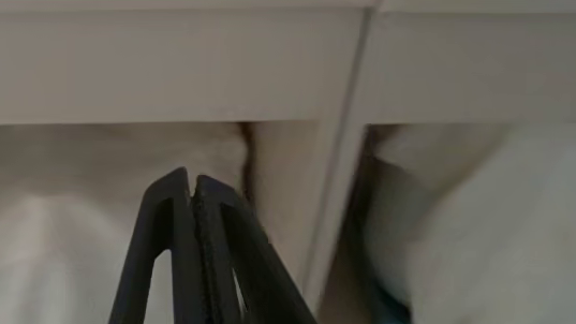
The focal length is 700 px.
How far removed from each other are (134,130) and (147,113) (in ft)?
0.908

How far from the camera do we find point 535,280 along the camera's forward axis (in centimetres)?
81.1

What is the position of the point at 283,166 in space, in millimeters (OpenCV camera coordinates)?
(-7, 4, 642)

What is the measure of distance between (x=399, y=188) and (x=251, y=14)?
414 millimetres

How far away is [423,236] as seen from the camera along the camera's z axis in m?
0.779

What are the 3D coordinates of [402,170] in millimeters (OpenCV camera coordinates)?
(119, 9, 812)

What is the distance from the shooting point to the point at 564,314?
2.724 feet

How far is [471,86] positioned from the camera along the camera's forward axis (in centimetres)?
52.6

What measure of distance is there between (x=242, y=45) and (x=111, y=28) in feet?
0.289

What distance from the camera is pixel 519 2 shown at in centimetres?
48.7

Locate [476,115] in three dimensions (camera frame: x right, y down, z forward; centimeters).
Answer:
(13.0, -3.3, 54.6)

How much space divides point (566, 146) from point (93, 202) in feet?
1.494

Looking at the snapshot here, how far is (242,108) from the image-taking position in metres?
0.509

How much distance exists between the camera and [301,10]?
468 mm

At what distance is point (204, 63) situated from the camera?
47.6 cm

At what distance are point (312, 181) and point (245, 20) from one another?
6.35 inches

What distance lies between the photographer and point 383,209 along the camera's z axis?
872 mm
